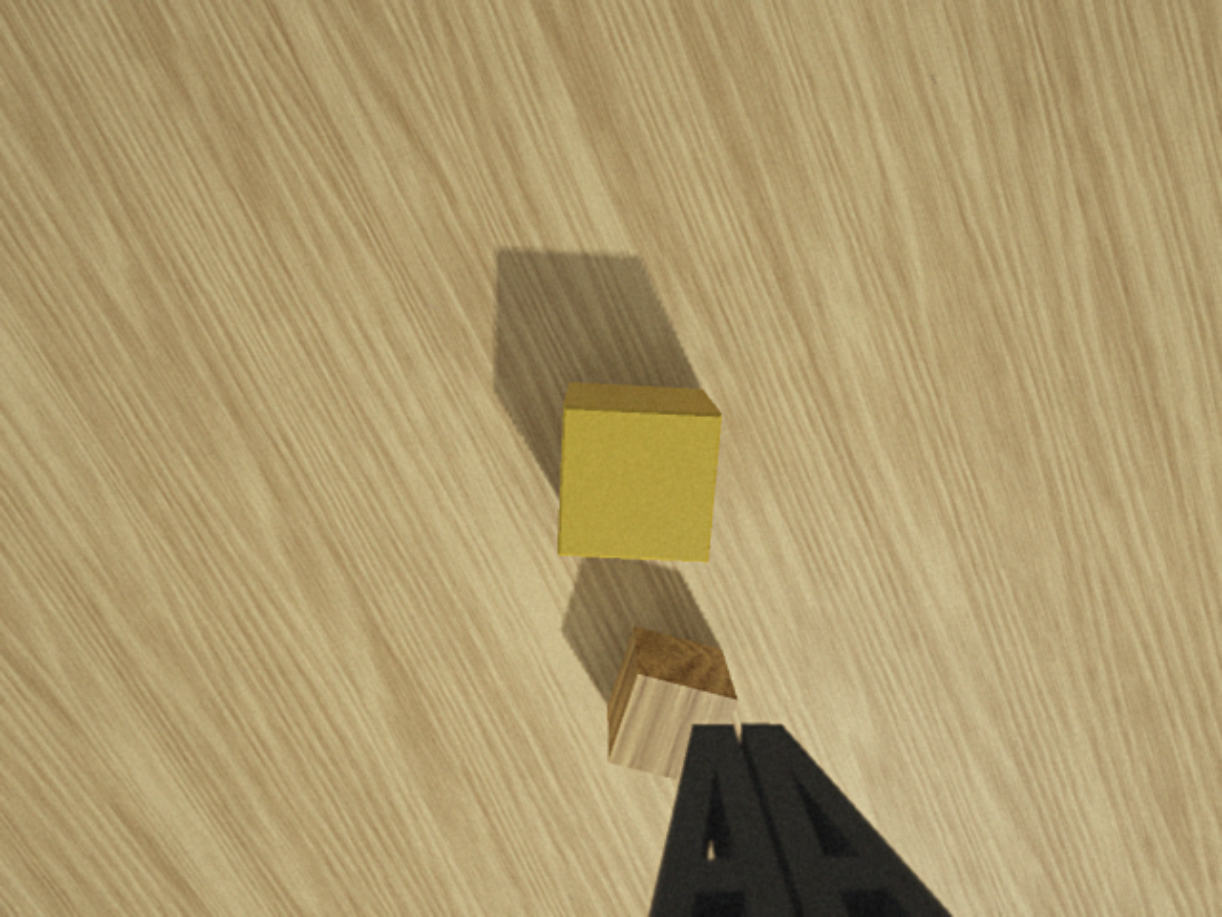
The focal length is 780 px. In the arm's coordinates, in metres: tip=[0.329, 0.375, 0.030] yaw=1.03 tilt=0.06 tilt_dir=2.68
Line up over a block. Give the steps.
Block: pixel (638, 472)
Going straight down, the gripper lands at: (667, 502)
Offset right in the picture ≈ -0.006 m
Offset up in the picture ≈ 0.007 m
Picture right, in the arm's axes = (cos(yaw), sin(yaw)) = (cos(1.03), sin(1.03)) = (0.515, 0.857)
Picture up, in the arm's axes = (-sin(yaw), cos(yaw)) = (-0.857, 0.515)
Move = offset right × picture right + offset up × picture up = -0.006 × (0.515, 0.857) + 0.007 × (-0.857, 0.515) = (-0.009, -0.002) m
Target = tip + move = (0.329, 0.375) + (-0.009, -0.002) = (0.320, 0.373) m
Length of the move = √((-0.009)² + (-0.002)²) = 0.009 m
Lined up already (within 0.02 m)? 0.009 < 0.02, so yes
